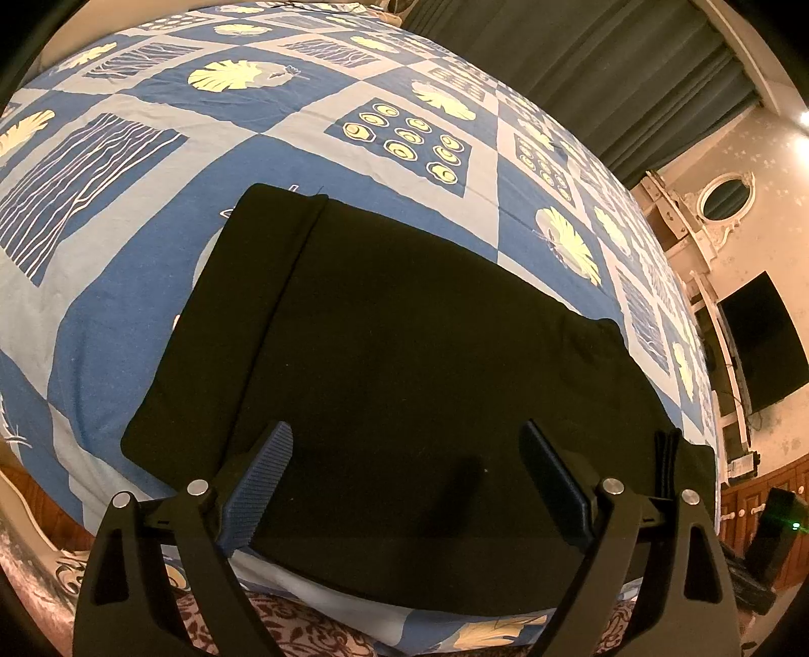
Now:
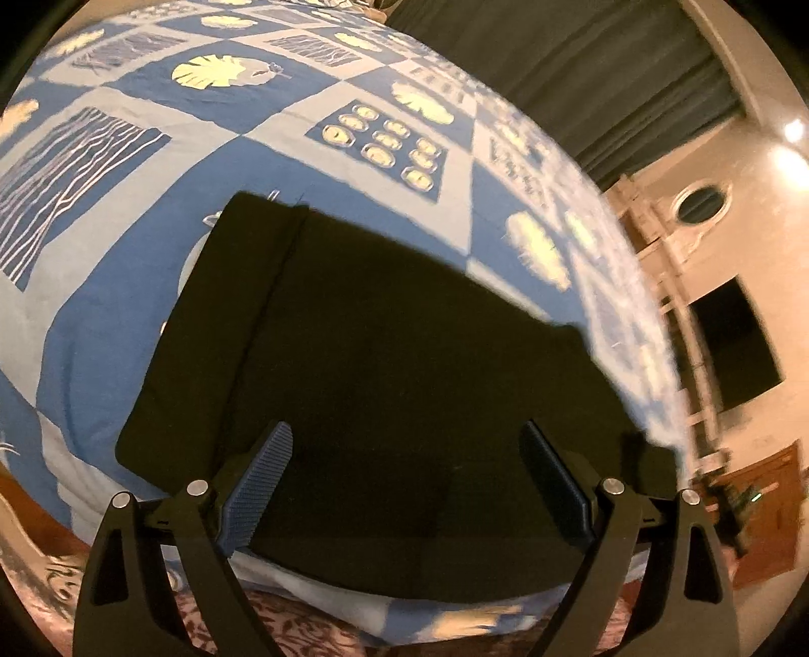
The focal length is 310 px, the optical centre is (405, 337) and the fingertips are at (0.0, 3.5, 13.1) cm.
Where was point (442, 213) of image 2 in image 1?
[468, 206]
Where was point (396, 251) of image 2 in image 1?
[421, 241]
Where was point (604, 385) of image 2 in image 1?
[636, 385]
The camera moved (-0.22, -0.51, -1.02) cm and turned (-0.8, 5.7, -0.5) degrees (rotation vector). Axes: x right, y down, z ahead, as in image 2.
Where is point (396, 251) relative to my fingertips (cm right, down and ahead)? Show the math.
Match in image 1: (421, 241)
Lens distortion: small
With the camera's turn undone = (421, 241) rotated by (0.8, -5.7, 0.5) degrees = (391, 236)
Parallax in y = 236 − 251 = -15 px
Pixels from centre = 236 − 337 = -101 px
Depth = (focal length × move down − pixels from centre × move ahead) ÷ parallax = (310 × (-0.51) − (-101) × (-1.02)) ÷ (-15) = (-158.1 − 103.02) ÷ (-15) = -261.12 ÷ (-15) = 17.4 cm
Right of the camera = (x − centre x) × depth ÷ focal length = (396 − 405) × 17.4 ÷ 310 = -0.5 cm
Down from the camera = (y − centre y) × depth ÷ focal length = (251 − 337) × 17.4 ÷ 310 = -4.8 cm
From the fingertips = (right, down, depth) − fingertips = (-0.5, -4.8, 17.4) − (0.0, 3.5, 13.1) = (-0.5, -8.3, 4.3) cm
Is that point where the fingertips would close? no
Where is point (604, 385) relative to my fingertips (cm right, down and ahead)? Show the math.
Match in image 1: (636, 385)
Lens distortion: too large to triangulate
Depth ≈ 28.5 cm
Right of the camera ≈ 21.8 cm
Down from the camera ≈ 5.3 cm
From the fingertips = (right, down, depth) − fingertips = (21.8, 5.3, 28.5) − (0.0, 3.5, 13.1) = (21.8, 1.8, 15.4) cm
Is that point where the fingertips would close? no
